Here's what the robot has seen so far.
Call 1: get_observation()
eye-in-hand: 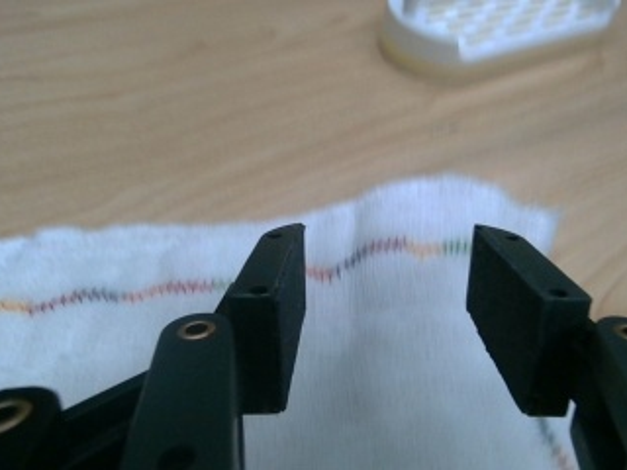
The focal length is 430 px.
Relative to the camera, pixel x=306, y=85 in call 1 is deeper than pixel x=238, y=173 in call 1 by 3.3cm.
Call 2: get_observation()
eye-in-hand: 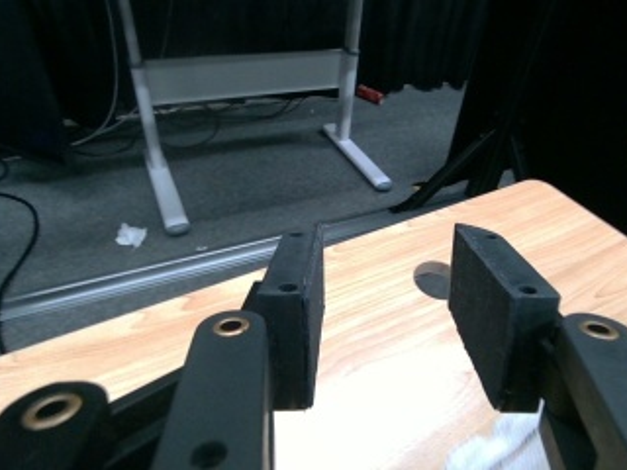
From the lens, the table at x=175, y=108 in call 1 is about 20.1cm away.
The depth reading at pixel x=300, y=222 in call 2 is 141.6cm.
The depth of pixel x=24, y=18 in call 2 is 109.9cm.
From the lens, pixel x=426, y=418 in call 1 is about 11.9cm away.
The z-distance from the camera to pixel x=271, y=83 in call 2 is 157.3cm.
